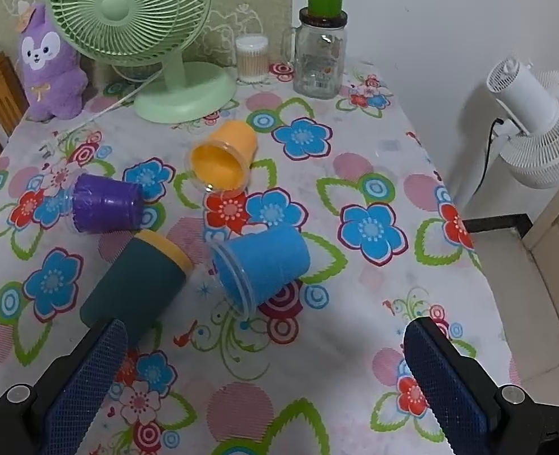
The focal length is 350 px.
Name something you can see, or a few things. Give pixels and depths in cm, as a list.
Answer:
- white floor fan [545, 124]: 54.3 cm

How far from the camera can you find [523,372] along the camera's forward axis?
3.138 feet

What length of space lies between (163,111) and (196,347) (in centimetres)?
36.9

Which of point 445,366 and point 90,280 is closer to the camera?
point 445,366

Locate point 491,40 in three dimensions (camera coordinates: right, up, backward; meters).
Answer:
(0.487, 0.418, -0.599)

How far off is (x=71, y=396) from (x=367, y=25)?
0.705m

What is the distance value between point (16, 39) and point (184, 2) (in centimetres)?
43.9

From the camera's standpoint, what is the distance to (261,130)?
0.491m

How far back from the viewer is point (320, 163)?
1.483 ft

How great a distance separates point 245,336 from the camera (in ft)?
1.039

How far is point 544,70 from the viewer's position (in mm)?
649

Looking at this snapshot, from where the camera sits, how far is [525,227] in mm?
1250

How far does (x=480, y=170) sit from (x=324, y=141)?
50.2 cm

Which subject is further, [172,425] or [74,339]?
[74,339]

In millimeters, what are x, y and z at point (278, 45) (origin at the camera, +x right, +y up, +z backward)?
(1, 343, -595)

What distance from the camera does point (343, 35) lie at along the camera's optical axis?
46.1cm

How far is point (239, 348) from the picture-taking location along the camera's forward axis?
0.309 meters

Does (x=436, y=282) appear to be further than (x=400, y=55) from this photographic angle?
No
